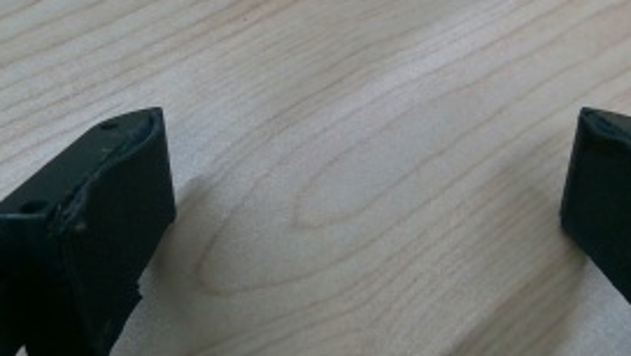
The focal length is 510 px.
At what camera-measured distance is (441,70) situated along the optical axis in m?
0.11

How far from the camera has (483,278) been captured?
97 millimetres

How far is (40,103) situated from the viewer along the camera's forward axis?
0.372ft

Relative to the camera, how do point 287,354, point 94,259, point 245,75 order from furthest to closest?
point 245,75, point 287,354, point 94,259

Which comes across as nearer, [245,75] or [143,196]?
[143,196]

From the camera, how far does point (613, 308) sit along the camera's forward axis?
0.09 m

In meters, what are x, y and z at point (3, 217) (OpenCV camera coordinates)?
(-0.036, 0.005, 0.061)

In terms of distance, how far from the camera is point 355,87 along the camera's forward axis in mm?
112

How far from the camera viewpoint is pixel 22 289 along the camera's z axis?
0.212ft

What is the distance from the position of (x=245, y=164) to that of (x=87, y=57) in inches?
1.85

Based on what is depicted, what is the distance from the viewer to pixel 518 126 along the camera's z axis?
0.11m

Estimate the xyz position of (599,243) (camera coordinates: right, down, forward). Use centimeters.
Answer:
(4.6, 1.0, 8.0)

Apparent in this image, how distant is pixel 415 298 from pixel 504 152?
1.45 inches

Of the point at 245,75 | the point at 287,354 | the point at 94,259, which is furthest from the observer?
the point at 245,75

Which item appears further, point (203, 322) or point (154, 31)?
point (154, 31)

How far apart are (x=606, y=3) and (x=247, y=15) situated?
8.8 cm

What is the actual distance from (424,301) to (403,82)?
48 millimetres

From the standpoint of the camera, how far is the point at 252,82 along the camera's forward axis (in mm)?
114

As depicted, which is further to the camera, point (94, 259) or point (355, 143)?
point (355, 143)

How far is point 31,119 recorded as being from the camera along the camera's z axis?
112 millimetres

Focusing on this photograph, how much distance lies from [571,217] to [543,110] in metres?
0.03

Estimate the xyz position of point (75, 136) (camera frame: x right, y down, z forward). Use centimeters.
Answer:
(-5.1, -0.9, 11.0)

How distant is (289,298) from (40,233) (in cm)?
4.8
